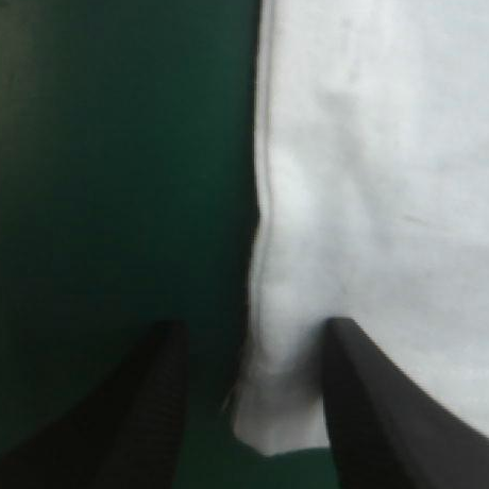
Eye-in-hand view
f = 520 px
Prompt: move needed by the fingertips to reach the white cloth @ [427, 201], gripper frame
(in millimeters) Positive means right and down and forward.
Response: (+35, -36, +2)

